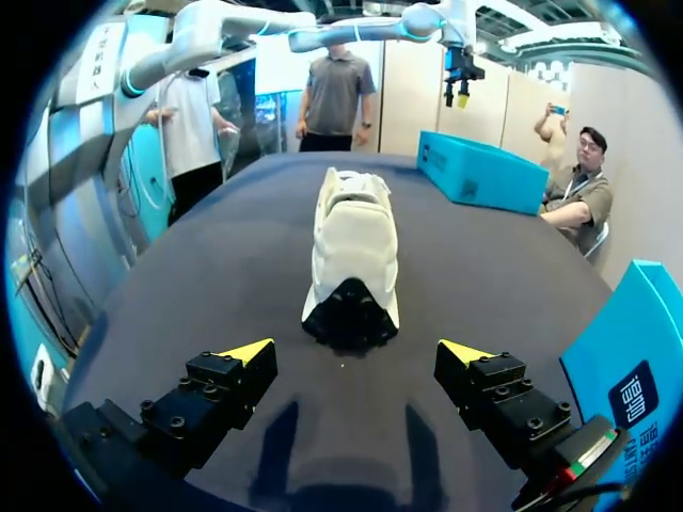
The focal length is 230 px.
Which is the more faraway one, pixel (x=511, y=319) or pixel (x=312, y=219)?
pixel (x=312, y=219)
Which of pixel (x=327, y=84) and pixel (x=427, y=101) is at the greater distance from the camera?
pixel (x=427, y=101)
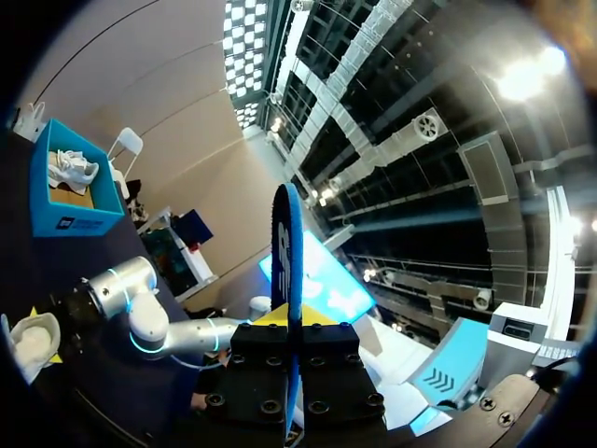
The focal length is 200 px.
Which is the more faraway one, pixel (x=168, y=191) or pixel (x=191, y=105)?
pixel (x=168, y=191)
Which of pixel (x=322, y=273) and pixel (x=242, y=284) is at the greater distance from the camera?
pixel (x=242, y=284)
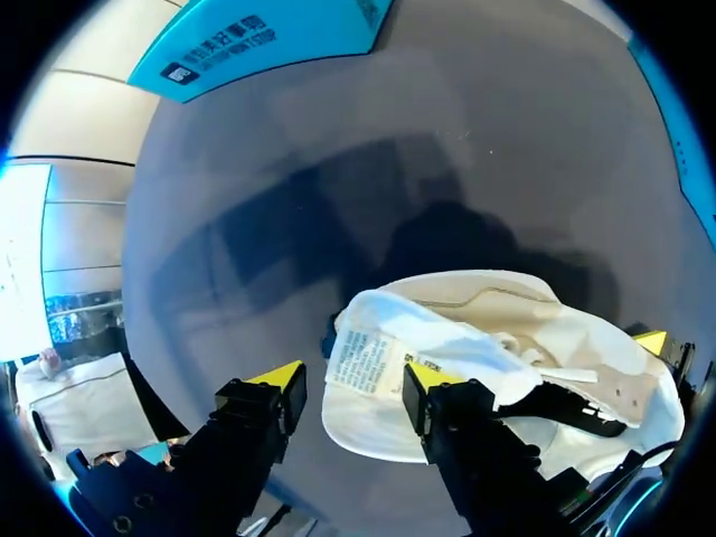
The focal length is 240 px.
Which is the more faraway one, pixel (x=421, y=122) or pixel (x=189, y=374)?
pixel (x=189, y=374)
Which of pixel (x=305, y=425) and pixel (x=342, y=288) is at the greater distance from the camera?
pixel (x=305, y=425)
